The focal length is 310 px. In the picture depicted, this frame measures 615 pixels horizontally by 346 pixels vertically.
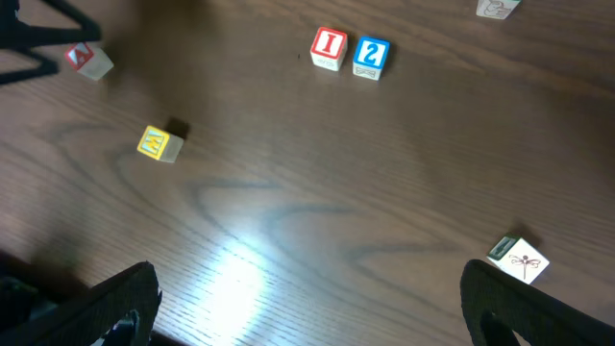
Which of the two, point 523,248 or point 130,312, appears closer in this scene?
point 130,312

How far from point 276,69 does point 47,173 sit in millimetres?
313

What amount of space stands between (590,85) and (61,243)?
605mm

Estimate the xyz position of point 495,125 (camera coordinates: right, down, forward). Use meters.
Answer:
(0.194, -0.047, 0.314)

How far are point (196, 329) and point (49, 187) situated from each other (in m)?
0.253

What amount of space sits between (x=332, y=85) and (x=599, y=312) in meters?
0.335

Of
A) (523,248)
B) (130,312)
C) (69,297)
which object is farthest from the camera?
(69,297)

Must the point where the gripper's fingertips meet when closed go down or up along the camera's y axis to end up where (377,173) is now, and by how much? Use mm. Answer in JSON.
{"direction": "up", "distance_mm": 33}

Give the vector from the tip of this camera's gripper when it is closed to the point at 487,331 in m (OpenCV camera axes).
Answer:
(0.049, 0.008, -0.012)

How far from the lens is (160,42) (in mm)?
378

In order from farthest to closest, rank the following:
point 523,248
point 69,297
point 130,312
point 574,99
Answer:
1. point 69,297
2. point 574,99
3. point 523,248
4. point 130,312

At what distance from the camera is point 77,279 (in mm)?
366

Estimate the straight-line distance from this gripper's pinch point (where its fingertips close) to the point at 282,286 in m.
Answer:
0.253

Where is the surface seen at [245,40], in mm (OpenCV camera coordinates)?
(-69, -152, 362)

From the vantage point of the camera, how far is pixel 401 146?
32.6 centimetres

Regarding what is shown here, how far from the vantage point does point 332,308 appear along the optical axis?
0.322 meters

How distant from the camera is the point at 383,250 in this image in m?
0.319

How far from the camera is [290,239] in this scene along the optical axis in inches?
13.17

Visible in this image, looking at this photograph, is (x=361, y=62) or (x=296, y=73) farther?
(x=296, y=73)

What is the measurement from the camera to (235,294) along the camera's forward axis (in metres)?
0.338

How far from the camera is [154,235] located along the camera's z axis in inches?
14.07

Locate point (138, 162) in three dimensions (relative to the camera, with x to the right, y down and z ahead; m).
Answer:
(-0.197, -0.010, 0.368)

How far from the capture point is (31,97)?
398 mm

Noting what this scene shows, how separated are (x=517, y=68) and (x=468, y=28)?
0.213 ft

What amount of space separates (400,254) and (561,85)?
234 millimetres

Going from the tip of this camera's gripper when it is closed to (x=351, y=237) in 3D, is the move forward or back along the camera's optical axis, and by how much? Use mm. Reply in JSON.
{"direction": "forward", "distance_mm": 231}
